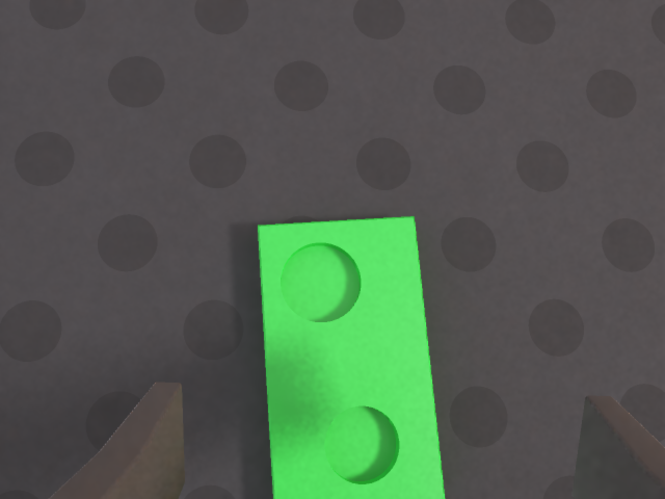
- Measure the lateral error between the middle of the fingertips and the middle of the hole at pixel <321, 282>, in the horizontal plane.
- about 1.6 inches
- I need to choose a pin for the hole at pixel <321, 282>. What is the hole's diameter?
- about 0.9 inches
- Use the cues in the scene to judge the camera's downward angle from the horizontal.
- about 77 deg
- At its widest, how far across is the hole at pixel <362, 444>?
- about 0.8 inches
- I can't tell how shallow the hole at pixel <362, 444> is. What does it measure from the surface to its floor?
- about 0.2 inches
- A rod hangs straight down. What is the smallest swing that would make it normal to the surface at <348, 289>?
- about 0 deg
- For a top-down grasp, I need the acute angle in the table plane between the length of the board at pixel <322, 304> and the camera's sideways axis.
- about 85 deg
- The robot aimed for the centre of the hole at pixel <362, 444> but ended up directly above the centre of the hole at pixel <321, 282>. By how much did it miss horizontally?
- about 1.8 inches
